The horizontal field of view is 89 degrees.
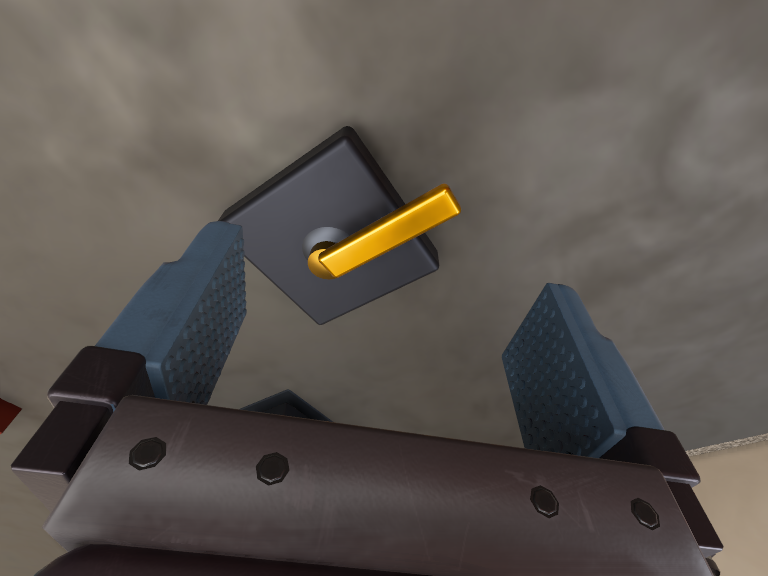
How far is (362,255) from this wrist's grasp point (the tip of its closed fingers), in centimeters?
8.5

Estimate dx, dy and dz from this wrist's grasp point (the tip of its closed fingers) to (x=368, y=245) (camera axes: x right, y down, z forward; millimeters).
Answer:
(-10, -26, 77)

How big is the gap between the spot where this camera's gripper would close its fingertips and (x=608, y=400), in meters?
0.07

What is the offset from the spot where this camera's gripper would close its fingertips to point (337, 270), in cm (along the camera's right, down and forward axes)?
(-2.8, -1.3, 8.9)

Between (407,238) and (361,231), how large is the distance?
0.03 m

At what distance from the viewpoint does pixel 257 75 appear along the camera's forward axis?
0.625 feet

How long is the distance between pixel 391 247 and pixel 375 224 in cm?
1.5

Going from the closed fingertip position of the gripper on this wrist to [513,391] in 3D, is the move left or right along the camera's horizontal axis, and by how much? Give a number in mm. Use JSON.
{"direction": "right", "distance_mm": 43}

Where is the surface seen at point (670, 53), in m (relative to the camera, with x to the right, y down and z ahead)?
(0.132, -0.108, 0.180)

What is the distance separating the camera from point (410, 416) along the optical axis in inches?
15.23

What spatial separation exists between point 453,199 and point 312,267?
89 mm

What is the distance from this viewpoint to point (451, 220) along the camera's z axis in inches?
9.46

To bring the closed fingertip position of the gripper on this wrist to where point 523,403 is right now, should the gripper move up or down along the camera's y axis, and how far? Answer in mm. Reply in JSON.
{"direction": "down", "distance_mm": 34}

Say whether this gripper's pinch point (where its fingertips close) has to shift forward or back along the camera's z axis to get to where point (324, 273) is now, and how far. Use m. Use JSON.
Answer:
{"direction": "forward", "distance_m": 0.095}

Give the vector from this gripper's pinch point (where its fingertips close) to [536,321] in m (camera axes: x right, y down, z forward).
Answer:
(0.047, 0.007, -0.006)

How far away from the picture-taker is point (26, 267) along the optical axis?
275 mm

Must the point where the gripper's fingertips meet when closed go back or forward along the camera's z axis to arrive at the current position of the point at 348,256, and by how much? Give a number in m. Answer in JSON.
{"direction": "forward", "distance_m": 0.082}

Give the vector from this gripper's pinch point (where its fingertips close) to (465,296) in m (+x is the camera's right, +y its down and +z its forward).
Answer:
(0.057, 0.003, 0.150)

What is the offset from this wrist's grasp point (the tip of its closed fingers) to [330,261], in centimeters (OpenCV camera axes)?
(-3.1, -1.8, 8.5)

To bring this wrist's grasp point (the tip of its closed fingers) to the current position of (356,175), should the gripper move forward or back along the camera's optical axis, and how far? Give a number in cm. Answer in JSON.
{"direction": "forward", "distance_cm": 7.2}
